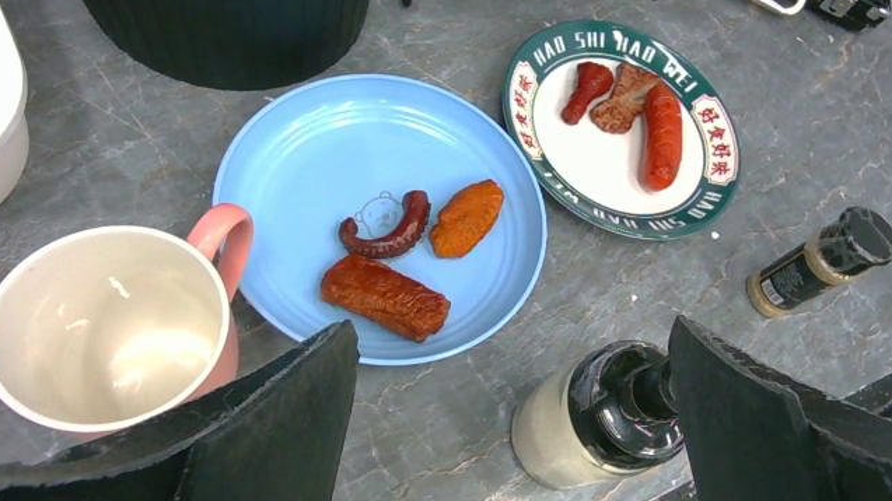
Does dragging the pink mug seen at (107, 328) rightward take it away from the middle of the image? No.
If a sideways scanning beam hits the pink mug seen at (107, 328) after the pale shaker seen at (593, 419), is it travelling toward the left or right? Left.
Which of the pink mug seen at (107, 328) or the pale shaker seen at (593, 419) sits with a smaller gap to the image's upper border? The pink mug.
Sharing only one half of the picture, right or left, which half would mostly show the pale shaker seen at (593, 419)? Right.
